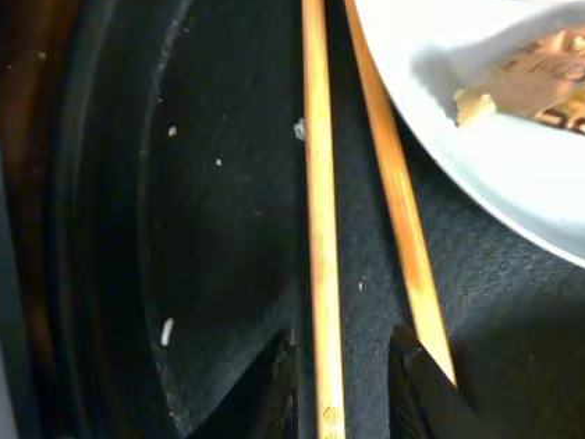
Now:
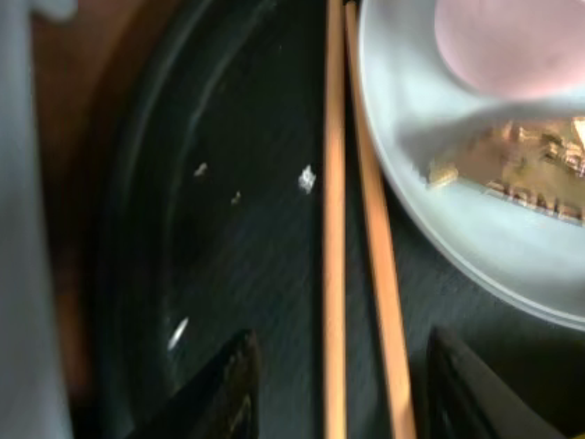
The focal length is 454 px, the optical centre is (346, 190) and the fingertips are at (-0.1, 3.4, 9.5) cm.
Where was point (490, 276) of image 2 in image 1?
[548, 230]
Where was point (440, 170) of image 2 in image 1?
[472, 102]
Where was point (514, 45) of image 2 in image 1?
out of view
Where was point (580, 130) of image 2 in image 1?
out of view
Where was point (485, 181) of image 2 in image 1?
[533, 113]
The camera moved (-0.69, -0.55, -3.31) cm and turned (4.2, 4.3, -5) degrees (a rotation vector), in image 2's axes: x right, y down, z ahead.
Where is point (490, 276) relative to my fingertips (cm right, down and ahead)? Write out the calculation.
Same point in image 1: (548, 230)
Lens distortion: small
With the camera's turn undone = (548, 230) rotated by (-4.2, -4.3, 5) degrees = (505, 278)
Disparity in x = 505 - 490 = 15 px
Pixels from centre = 505 - 346 = 159 px
Depth = (focal length * move right - pixels from centre * move ahead) / disparity = (454 * (-0.69) - 159 * (-3.31)) / 15 = (-313.26 - (-526.29)) / 15 = 213.03 / 15 = 14.2 cm
Right of the camera = (x - centre x) * depth / focal length = (490 - 346) * 14.2 / 454 = 4.5 cm
Down from the camera = (y - centre y) * depth / focal length = (276 - 190) * 14.2 / 454 = 2.7 cm
From the fingertips = (right, down, depth) - fingertips = (4.5, 2.7, 14.2) - (-0.1, 3.4, 9.5) = (4.6, -0.7, 4.7) cm
Between the fingers? no
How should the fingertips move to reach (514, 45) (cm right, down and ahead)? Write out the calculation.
Same point in image 1: out of view, so can't triangulate
Depth by eye ≈ 11.7 cm
Right of the camera = (x - centre x) * depth / focal length = (514 - 346) * 11.7 / 454 = 4.3 cm
Down from the camera = (y - centre y) * depth / focal length = (45 - 190) * 11.7 / 454 = -3.7 cm
From the fingertips = (right, down, depth) - fingertips = (4.3, -3.7, 11.7) - (-0.1, 3.4, 9.5) = (4.4, -7.1, 2.2) cm
Between the fingers? no
